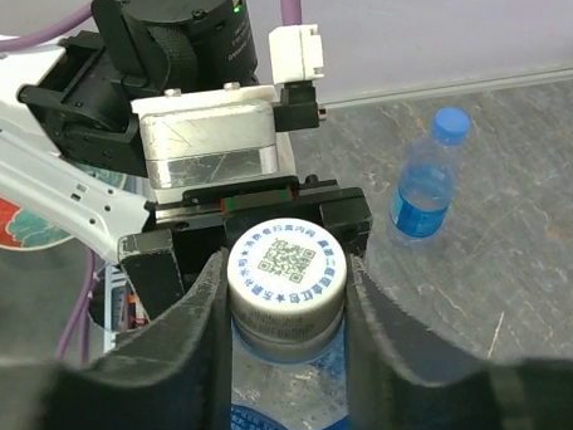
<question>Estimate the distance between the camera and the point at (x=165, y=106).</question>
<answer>roughly 6 inches</answer>
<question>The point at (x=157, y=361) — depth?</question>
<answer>roughly 3 inches</answer>
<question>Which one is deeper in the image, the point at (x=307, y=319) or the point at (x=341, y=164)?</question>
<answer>the point at (x=341, y=164)</answer>
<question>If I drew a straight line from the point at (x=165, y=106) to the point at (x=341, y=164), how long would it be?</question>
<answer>roughly 22 inches</answer>
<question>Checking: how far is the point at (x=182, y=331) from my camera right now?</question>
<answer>roughly 4 inches</answer>
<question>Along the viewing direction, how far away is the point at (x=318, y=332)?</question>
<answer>roughly 5 inches</answer>
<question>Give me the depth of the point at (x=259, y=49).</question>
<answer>roughly 28 inches</answer>
